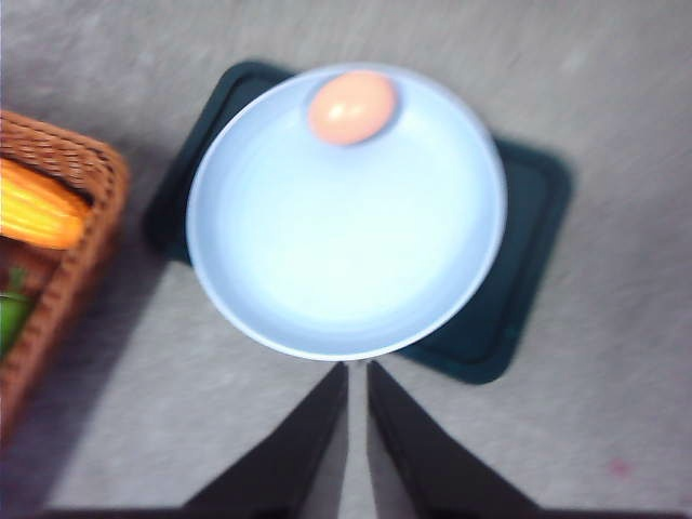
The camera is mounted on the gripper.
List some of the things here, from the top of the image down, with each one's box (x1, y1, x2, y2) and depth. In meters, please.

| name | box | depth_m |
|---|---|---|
| black tray | [144, 62, 571, 384] | 0.301 |
| light blue plate | [187, 64, 506, 360] | 0.326 |
| orange egg | [308, 70, 397, 145] | 0.306 |
| brown wicker basket | [0, 110, 129, 444] | 0.282 |
| yellow corn | [0, 158, 89, 249] | 0.310 |
| green vegetable | [0, 267, 32, 358] | 0.312 |

